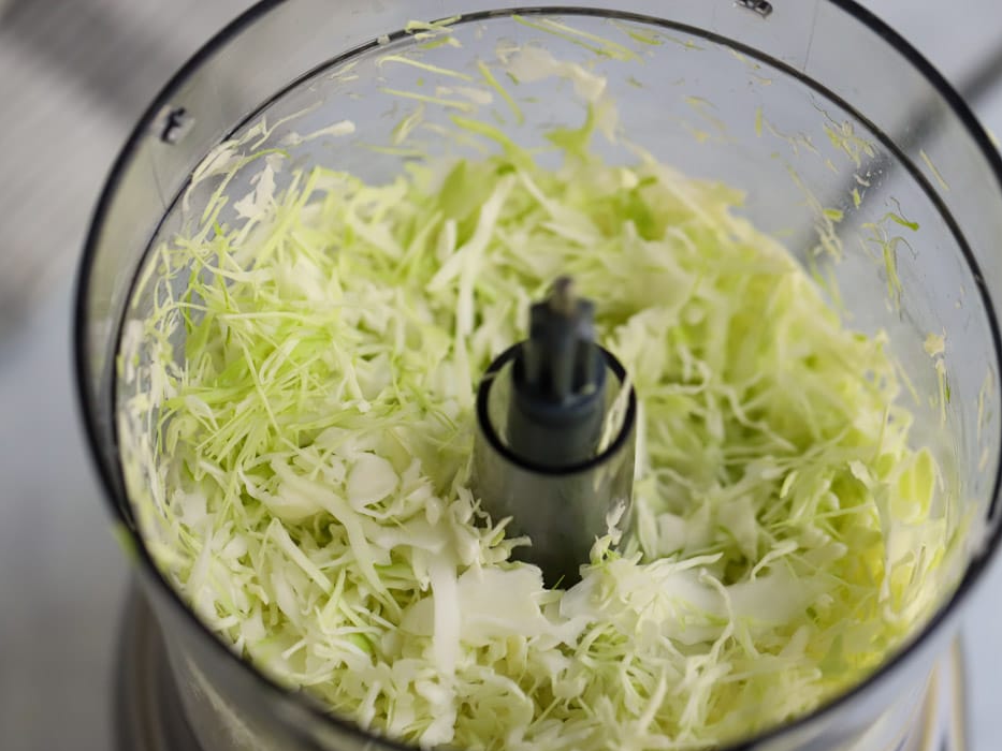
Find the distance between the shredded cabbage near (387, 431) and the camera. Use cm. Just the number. 43.2
